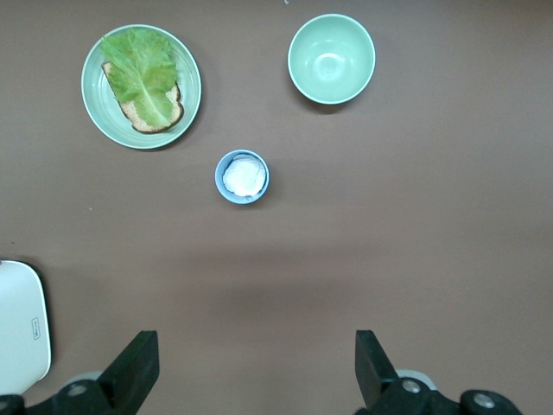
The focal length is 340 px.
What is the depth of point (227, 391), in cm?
63.8
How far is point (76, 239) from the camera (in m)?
0.61
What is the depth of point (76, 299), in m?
0.62
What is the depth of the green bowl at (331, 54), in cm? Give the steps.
Actual size ≈ 13.6 cm
Edges: (288, 59), (375, 59)
Size in the image = 375 − 288 = 87 px
Distance = focal length × actual size ÷ size in the image = 340 × 13.6 ÷ 87 = 53.1 cm
